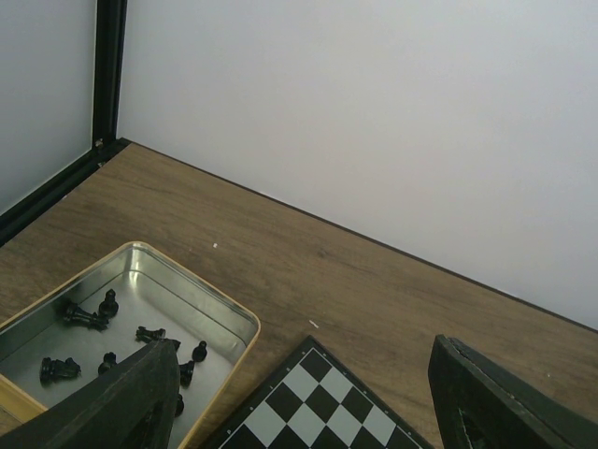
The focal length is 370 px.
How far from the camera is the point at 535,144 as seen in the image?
0.587 meters

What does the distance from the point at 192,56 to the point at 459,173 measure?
482mm

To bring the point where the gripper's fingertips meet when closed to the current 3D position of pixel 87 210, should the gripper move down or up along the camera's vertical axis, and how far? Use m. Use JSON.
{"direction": "up", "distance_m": 0.059}

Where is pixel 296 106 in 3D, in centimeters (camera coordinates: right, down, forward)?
(-1.0, -19.8, 59.8)

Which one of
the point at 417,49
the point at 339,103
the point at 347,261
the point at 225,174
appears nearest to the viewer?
the point at 417,49

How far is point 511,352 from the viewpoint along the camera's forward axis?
614 millimetres

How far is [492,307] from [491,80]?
1.336 feet

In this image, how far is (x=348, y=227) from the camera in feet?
2.398

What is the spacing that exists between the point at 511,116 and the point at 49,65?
2.191 feet

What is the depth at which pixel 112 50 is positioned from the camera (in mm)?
565

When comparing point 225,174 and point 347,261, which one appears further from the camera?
point 225,174

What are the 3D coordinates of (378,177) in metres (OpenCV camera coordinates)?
(0.136, -0.090, 0.654)

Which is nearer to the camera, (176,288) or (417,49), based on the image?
(176,288)

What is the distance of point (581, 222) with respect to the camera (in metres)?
0.659

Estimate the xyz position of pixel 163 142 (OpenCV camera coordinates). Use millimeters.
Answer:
(-257, -156, 670)

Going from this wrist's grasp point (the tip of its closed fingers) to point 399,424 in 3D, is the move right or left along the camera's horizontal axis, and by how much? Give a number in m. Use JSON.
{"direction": "right", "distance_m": 0.111}

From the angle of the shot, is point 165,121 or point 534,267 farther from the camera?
point 534,267

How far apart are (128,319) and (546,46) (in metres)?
0.647

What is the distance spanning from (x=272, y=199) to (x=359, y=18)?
33.5 centimetres

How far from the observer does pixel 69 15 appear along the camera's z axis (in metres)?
0.482

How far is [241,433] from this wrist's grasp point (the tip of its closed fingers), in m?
0.305

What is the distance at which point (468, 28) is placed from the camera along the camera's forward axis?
50.3cm

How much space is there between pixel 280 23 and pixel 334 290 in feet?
1.321

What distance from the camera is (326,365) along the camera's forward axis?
44.0 cm

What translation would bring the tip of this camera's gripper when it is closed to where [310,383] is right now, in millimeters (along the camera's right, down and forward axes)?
(8, 141, 319)

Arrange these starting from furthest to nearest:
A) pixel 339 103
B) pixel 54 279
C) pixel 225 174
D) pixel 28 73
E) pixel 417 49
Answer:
1. pixel 225 174
2. pixel 339 103
3. pixel 417 49
4. pixel 28 73
5. pixel 54 279

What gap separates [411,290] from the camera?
63.5 cm
